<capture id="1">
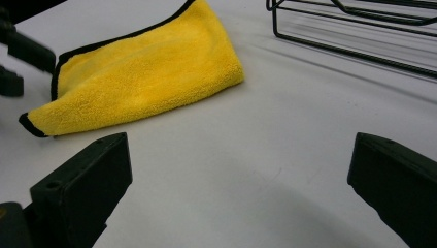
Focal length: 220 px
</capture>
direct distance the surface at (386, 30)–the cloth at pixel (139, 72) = 0.25m
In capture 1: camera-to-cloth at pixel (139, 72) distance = 0.23m
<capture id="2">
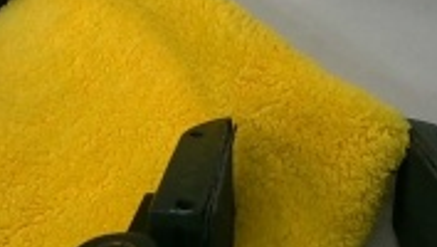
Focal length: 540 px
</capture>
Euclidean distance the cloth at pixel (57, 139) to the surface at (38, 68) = 0.02m
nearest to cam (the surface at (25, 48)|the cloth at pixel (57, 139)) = the cloth at pixel (57, 139)
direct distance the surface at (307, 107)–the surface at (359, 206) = 0.02m
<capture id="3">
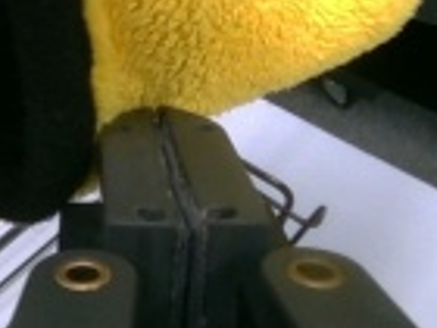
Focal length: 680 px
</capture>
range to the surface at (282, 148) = 0.42m
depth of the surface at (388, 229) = 0.39m
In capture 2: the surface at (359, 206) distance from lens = 0.08m
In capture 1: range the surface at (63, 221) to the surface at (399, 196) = 0.10m
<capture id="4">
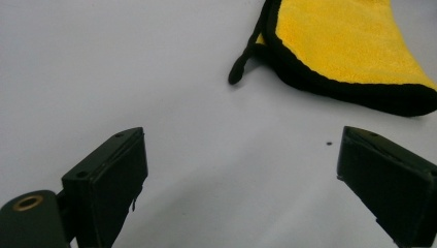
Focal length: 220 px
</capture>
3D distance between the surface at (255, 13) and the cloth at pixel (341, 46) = 0.11m
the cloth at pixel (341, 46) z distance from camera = 0.21m
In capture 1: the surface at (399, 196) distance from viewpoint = 0.07m
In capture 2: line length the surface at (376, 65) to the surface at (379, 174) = 0.05m
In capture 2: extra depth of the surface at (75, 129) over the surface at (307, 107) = 0.02m
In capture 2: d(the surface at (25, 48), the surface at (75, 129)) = 0.03m
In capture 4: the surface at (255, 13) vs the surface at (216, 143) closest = the surface at (216, 143)
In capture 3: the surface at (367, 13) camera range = 0.13m
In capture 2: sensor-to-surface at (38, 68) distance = 0.13m
